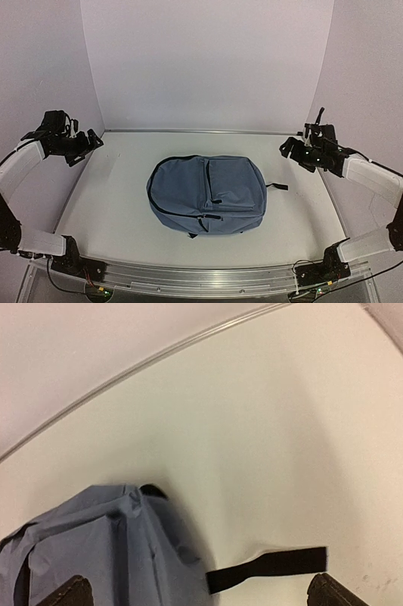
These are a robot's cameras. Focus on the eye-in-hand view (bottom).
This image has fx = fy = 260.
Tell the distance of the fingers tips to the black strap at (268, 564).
That's about 17.4 cm.
